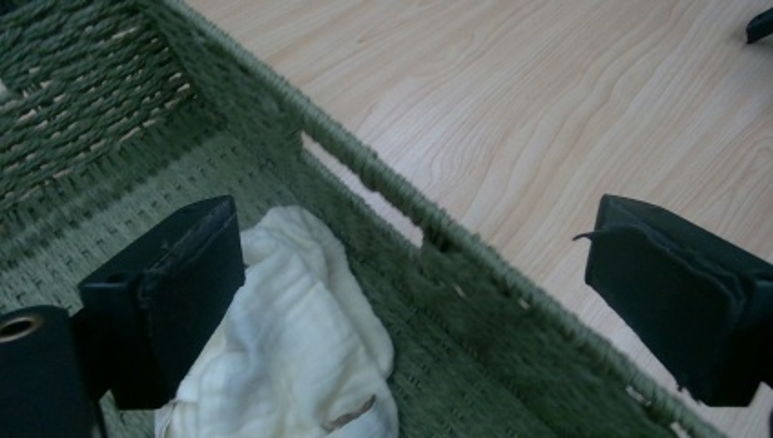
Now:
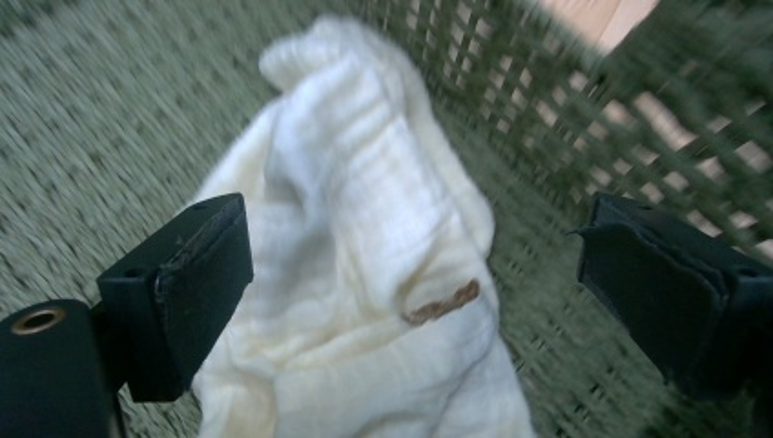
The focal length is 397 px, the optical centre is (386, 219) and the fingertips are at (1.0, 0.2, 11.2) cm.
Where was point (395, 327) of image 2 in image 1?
[316, 435]
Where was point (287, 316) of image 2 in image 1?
[241, 432]
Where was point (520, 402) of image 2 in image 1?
out of view
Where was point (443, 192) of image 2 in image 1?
[351, 332]
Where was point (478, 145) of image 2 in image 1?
[385, 288]
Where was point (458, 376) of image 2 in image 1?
out of view
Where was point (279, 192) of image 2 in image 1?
[234, 346]
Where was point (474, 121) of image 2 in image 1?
[381, 271]
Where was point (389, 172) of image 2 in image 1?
[311, 322]
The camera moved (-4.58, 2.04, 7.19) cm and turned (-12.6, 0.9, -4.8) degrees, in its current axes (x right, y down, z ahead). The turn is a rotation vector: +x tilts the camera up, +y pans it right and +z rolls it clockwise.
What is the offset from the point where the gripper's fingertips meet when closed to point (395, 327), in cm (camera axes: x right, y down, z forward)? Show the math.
Same point in image 1: (316, 435)
Lens distortion: small
Without the rotation = (316, 435) rotated by (12.6, -0.9, 4.8) degrees = (303, 327)
Shift in x = 303 - 395 = -92 px
Pixels from centre = 303 - 386 = -83 px
Depth = (focal length * move right - pixels from centre * move ahead) / shift = (397 * (-4.58) - (-83) * 7.19) / (-92) = (-1818.26 - (-596.77)) / (-92) = -1221.49 / (-92) = 13.3 cm
Right of the camera = (x - centre x) * depth / focal length = (395 - 386) * 13.3 / 397 = 0.3 cm
Down from the camera = (y - centre y) * depth / focal length = (327 - 219) * 13.3 / 397 = 3.6 cm
Offset = (right, down, depth) - fingertips = (0.3, 3.6, 13.3) - (1.0, 0.2, 11.2) = (-0.7, 3.4, 2.1) cm
Would closing now pinch that exact spot? no
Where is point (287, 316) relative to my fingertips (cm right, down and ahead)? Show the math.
Same point in image 1: (241, 432)
Lens distortion: small
Without the rotation = (241, 432) rotated by (12.6, -0.9, 4.8) degrees = (234, 319)
Shift in x = 234 - 287 = -53 px
Pixels from centre = 234 - 386 = -152 px
Depth = (focal length * move right - pixels from centre * move ahead) / shift = (397 * (-4.58) - (-152) * 7.19) / (-53) = (-1818.26 - (-1092.88)) / (-53) = -725.38 / (-53) = 13.7 cm
Right of the camera = (x - centre x) * depth / focal length = (287 - 386) * 13.7 / 397 = -3.4 cm
Down from the camera = (y - centre y) * depth / focal length = (316 - 219) * 13.7 / 397 = 3.3 cm
Offset = (right, down, depth) - fingertips = (-3.4, 3.3, 13.7) - (1.0, 0.2, 11.2) = (-4.4, 3.1, 2.5) cm
Would closing now pinch that exact spot? no
